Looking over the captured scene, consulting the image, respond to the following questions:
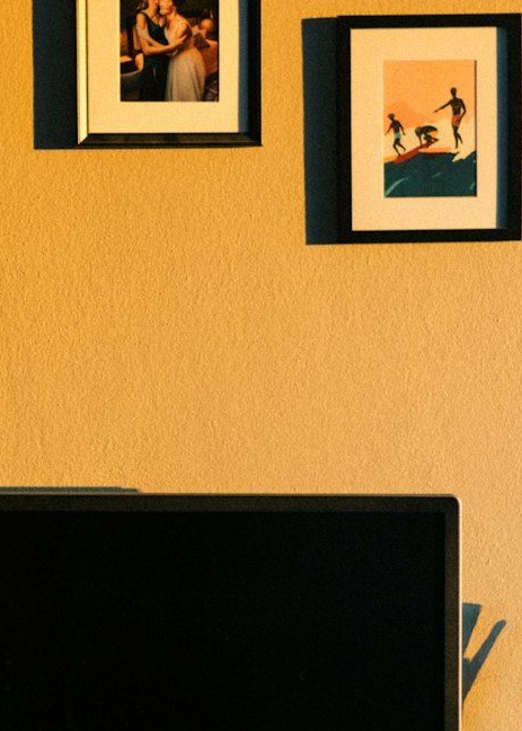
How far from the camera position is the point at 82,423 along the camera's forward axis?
187cm

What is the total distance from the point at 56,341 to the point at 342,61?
1.79 ft

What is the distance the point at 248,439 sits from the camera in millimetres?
1887

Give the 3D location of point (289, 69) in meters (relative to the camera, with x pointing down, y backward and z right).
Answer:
(-0.41, -1.87, 0.04)

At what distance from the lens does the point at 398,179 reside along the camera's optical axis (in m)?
1.87

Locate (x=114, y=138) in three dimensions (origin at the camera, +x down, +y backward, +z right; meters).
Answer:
(-0.31, -1.83, -0.20)

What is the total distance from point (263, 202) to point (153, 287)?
190 millimetres

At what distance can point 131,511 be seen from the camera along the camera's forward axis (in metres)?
1.61

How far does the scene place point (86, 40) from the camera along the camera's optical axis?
6.00 ft

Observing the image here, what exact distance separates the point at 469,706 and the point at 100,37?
1.06 metres

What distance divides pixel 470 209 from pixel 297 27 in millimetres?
345

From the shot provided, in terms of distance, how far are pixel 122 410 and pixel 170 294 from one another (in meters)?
0.17

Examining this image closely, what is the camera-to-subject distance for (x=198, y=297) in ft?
6.15

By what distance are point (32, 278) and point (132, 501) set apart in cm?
41

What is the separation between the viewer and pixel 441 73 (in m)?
1.88

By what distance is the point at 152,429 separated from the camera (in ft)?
6.16

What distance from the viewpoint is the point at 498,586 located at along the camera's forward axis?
6.31ft

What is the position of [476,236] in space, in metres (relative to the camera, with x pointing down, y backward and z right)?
(-0.18, -1.88, 0.29)
